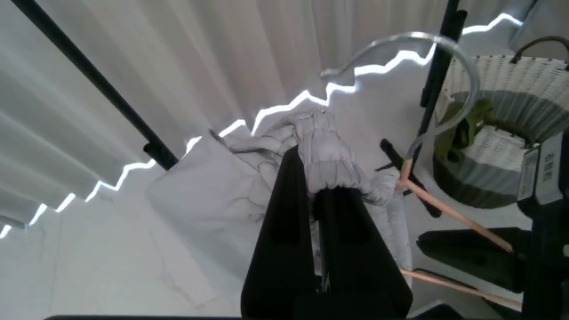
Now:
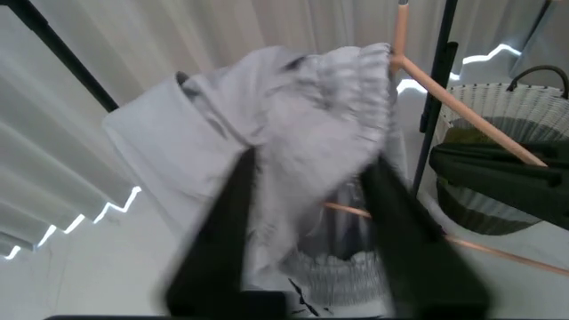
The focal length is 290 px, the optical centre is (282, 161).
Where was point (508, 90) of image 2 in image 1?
[511, 62]
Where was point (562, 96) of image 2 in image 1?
[566, 69]
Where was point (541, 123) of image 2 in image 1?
[542, 96]
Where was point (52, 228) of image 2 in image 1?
[43, 206]
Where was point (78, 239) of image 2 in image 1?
[70, 217]
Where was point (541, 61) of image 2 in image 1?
[545, 31]
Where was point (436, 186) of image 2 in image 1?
[432, 161]
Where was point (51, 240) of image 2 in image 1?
[42, 219]
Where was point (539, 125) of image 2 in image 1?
[539, 99]
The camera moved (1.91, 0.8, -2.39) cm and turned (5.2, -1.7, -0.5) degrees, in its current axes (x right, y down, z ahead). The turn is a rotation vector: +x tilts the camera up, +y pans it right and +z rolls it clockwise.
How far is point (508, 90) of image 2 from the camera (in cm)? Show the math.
Same point in image 1: (511, 62)
Lens distortion: small
With the camera's turn undone = (511, 62) rotated by (-5.2, 1.7, 0.5) degrees = (520, 91)
Disparity in x = 520 - 508 = 12 px
Pixels from centre = 520 - 282 = 238 px
Depth = (focal length * move right - pixels from centre * move ahead) / disparity = (290 * 1.91 - 238 * (-2.39)) / 12 = (553.9 - (-568.82)) / 12 = 1122.72 / 12 = 93.6 cm
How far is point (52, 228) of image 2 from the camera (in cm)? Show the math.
Same point in image 1: (43, 206)
Lens distortion: small
With the camera's turn undone = (43, 206) rotated by (-5.2, 1.7, 0.5) degrees = (53, 230)
Disparity in y = 230 - 228 = 2 px, too small to triangulate
Estimated depth ~ 152.5 cm
